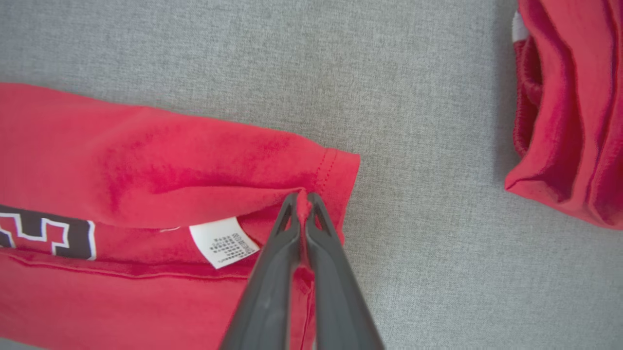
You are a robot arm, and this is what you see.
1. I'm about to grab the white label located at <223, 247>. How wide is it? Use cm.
2.6
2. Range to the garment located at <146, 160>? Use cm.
11.8
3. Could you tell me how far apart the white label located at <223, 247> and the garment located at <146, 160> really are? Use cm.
5.8
